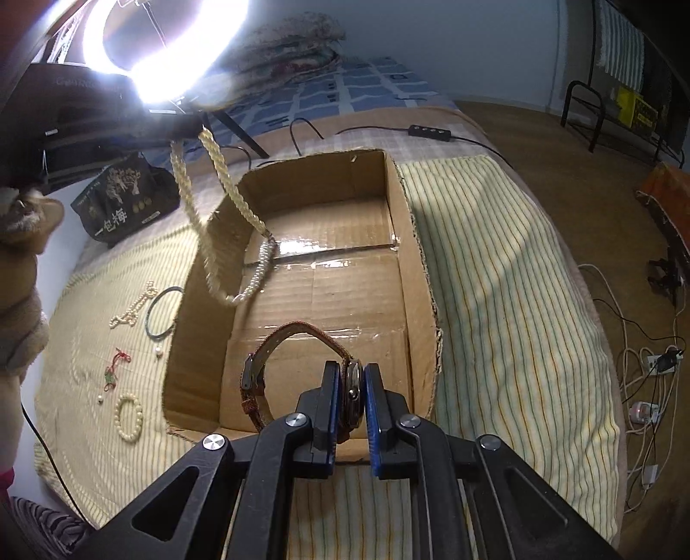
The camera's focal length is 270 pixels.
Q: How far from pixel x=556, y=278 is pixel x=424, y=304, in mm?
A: Approx. 165 mm
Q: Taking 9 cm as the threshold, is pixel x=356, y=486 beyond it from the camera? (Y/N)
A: Y
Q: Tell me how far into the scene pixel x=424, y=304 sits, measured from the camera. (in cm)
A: Approx. 15.7 cm
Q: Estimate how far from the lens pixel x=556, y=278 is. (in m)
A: Approx. 0.200 m
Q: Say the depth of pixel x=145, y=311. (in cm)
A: Approx. 27.1 cm
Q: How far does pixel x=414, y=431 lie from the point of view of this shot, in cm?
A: Approx. 7.1 cm
